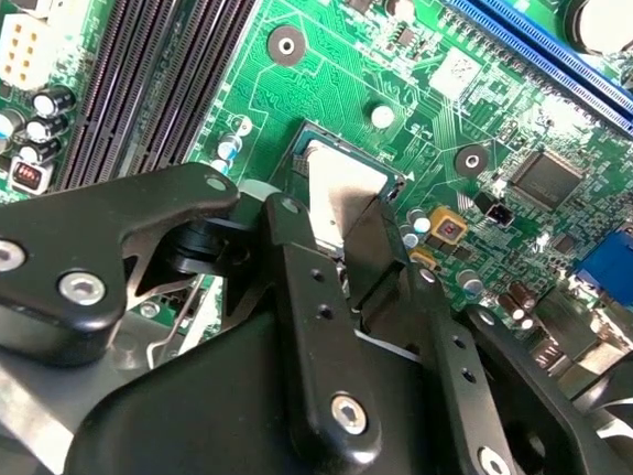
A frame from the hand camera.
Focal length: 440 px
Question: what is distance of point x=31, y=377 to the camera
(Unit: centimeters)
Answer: 6.0 centimeters

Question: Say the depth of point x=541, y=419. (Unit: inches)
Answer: 3.8 inches

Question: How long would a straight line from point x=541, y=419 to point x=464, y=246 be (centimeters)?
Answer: 8.5 centimeters

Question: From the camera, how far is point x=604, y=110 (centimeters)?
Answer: 13.8 centimeters

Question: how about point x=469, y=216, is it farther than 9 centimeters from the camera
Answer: yes

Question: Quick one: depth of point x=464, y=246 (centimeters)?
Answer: 17.3 centimeters

